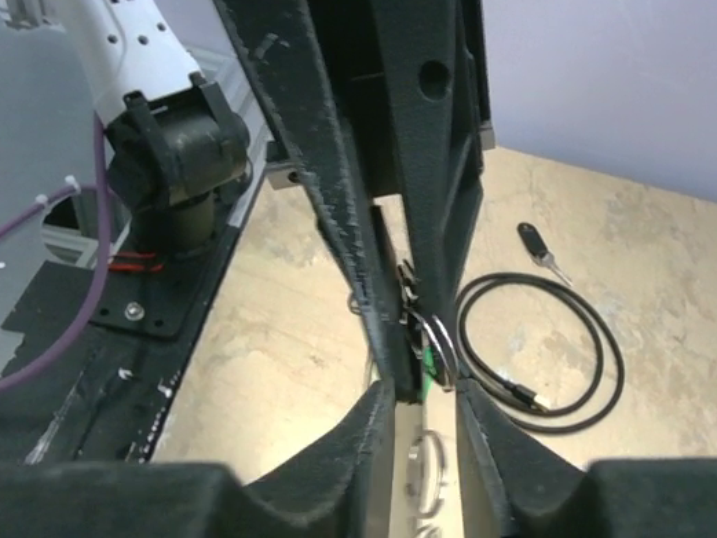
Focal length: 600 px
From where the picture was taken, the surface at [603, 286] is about 0.584 m away.
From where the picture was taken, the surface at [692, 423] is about 0.493 m away.
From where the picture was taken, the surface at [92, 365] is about 0.449 m away.
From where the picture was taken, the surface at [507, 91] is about 0.684 m away.
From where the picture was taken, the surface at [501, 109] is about 0.702 m away.
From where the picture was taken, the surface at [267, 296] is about 0.516 m away.
